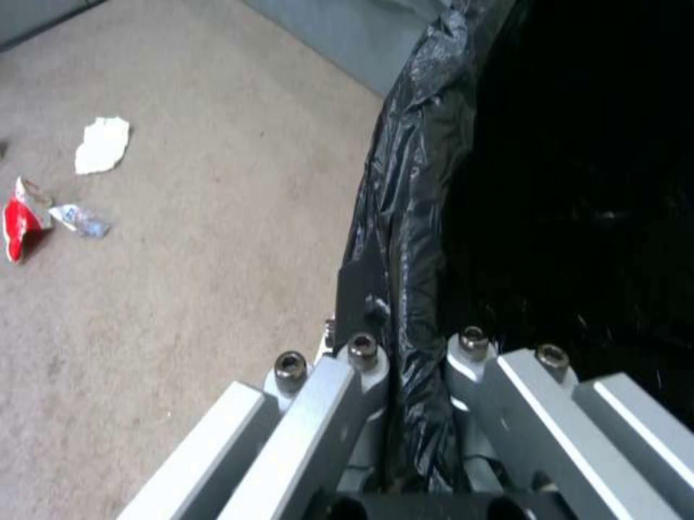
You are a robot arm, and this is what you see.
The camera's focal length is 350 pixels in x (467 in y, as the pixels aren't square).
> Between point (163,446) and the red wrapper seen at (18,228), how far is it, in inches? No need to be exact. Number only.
19
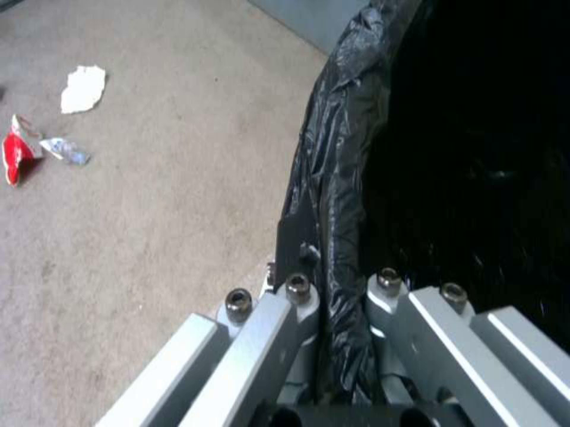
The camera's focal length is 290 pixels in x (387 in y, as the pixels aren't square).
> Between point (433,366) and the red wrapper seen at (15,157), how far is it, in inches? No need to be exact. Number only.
34
